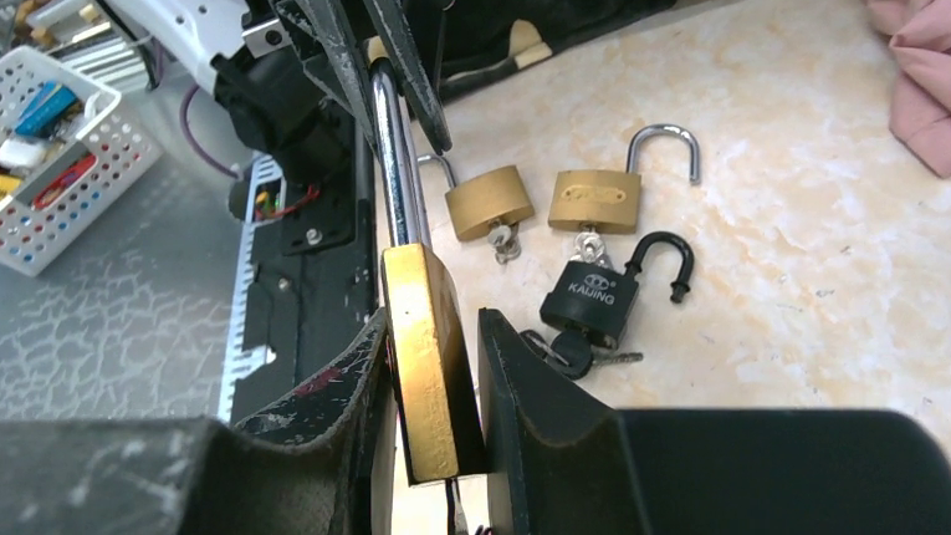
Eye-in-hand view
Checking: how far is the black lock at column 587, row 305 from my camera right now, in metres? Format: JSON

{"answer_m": 0.360}

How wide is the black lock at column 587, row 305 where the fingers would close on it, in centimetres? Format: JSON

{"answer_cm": 5.2}

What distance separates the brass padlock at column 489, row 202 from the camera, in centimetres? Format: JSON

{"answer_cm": 44.0}

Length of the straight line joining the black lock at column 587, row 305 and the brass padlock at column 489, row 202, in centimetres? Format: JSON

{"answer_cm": 12.6}

